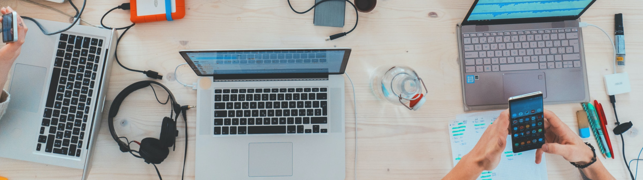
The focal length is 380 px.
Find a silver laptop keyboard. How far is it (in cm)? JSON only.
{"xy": [69, 95], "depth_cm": 87.6}
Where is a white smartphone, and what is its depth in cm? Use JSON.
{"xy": [526, 121], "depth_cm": 84.4}
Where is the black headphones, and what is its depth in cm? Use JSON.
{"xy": [148, 144], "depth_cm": 86.3}
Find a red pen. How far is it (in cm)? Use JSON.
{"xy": [603, 125], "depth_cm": 93.0}
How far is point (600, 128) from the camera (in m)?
0.936
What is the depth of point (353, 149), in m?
0.930
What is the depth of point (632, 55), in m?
0.963
